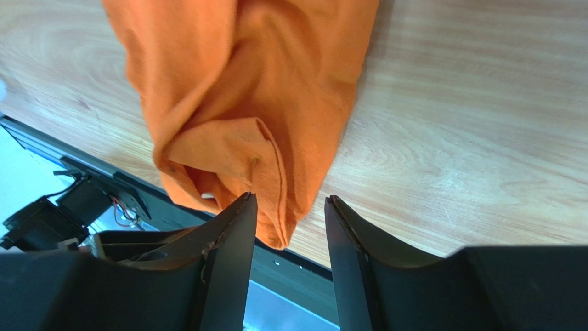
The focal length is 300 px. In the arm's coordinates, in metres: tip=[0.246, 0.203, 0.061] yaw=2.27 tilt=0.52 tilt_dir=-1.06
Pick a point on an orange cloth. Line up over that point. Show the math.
Orange cloth: pixel (244, 67)
Going straight down, the gripper lands at: (319, 155)
Error right in the image ≈ -0.045 m
Error up in the image ≈ 0.046 m
Image right, in the arm's axes = (cos(yaw), sin(yaw)) = (cos(2.27), sin(2.27)) = (-0.644, 0.765)
Image up, in the arm's axes = (-sin(yaw), cos(yaw)) = (-0.765, -0.644)
Move = error right * image right + error up * image up = -0.045 * (-0.644, 0.765) + 0.046 * (-0.765, -0.644) = (-0.006, -0.064) m
New position = tip + move = (0.246, 0.203) + (-0.006, -0.064) = (0.240, 0.139) m
Distance to move = sqrt((-0.006)^2 + (-0.064)^2) = 0.064 m
Lined up to begin with (within 0.02 m)? 0.064 >= 0.02, so no
